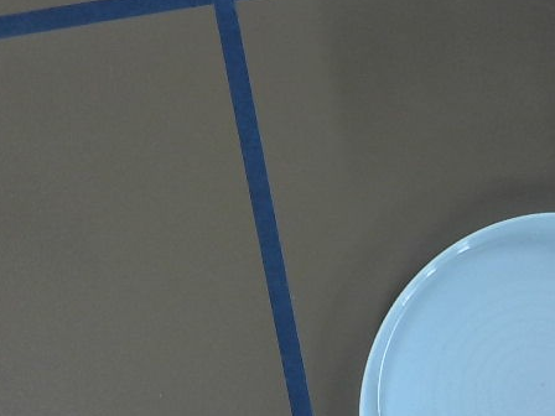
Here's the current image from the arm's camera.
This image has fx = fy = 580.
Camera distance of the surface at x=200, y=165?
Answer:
283 mm
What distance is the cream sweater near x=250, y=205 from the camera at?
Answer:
The camera can't see the cream sweater from here.
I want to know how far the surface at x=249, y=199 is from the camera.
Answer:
286 mm
